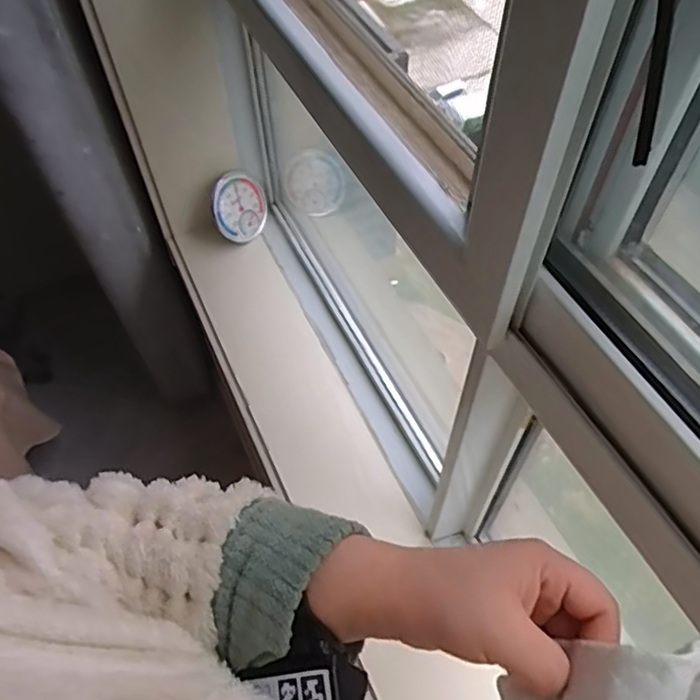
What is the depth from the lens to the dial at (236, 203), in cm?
112.3
